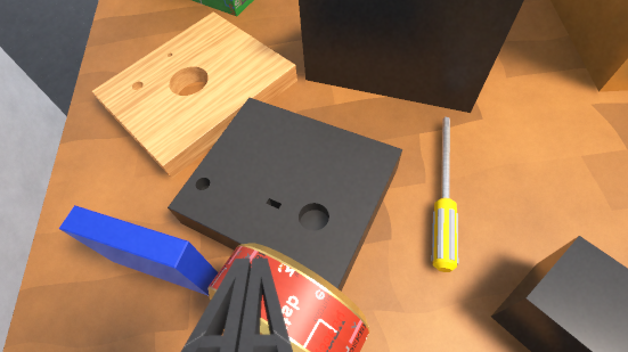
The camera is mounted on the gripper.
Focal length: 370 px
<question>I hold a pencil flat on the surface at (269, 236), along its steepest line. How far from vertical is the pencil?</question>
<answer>roughly 90 deg</answer>
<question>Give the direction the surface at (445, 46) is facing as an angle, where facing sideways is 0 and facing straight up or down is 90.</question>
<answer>roughly 0 deg</answer>
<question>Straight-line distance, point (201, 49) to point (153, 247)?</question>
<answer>roughly 9 inches</answer>
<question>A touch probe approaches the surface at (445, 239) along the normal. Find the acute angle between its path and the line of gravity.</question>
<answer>roughly 11 deg</answer>
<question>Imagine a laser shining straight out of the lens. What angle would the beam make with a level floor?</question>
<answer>roughly 59 deg</answer>
